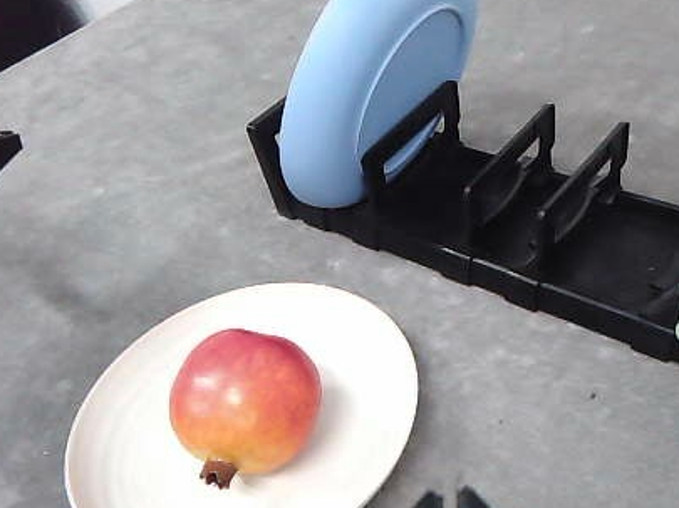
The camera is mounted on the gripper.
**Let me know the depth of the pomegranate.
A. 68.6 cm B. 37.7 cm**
B

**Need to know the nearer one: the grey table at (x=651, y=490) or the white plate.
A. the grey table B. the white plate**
A

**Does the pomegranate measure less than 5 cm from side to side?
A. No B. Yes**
A

